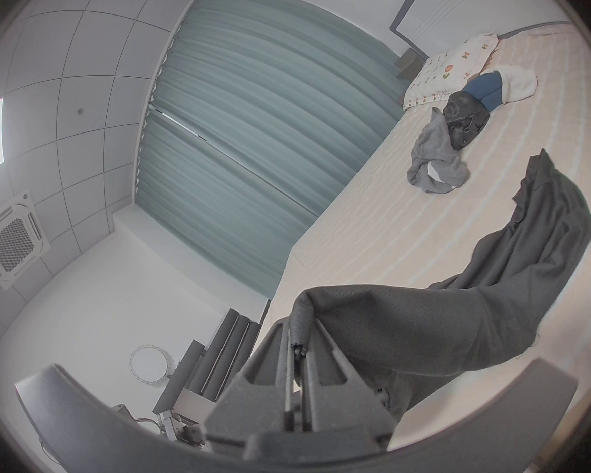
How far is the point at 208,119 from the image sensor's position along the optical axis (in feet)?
4.80

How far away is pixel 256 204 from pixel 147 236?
1.85 m

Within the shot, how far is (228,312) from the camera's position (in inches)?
88.78

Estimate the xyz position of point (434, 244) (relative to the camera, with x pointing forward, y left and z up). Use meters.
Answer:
(0.328, -0.310, -0.020)

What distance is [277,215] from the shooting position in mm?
1918

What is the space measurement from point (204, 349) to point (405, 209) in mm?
2428

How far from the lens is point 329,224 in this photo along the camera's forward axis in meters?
1.11

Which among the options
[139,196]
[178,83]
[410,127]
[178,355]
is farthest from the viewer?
[139,196]

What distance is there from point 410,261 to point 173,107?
2481 mm

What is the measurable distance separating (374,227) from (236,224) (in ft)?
5.90

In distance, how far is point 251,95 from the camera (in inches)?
51.04

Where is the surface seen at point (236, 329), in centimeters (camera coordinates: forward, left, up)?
(214.3, 79.1, -126.6)

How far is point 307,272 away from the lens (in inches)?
36.62

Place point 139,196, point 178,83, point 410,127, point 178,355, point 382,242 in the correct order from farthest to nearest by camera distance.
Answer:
point 139,196 > point 178,355 > point 178,83 > point 410,127 > point 382,242

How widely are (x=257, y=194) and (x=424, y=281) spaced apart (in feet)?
5.73

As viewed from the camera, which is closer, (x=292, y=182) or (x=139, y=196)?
(x=292, y=182)

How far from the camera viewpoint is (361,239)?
641mm

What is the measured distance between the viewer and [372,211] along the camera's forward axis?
0.68 metres

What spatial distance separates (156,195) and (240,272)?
1717mm

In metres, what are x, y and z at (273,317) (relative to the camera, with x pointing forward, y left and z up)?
(0.950, 0.124, -0.462)

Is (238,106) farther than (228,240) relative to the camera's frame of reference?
No

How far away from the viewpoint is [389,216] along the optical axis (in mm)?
551

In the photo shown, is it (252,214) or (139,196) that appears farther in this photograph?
(139,196)
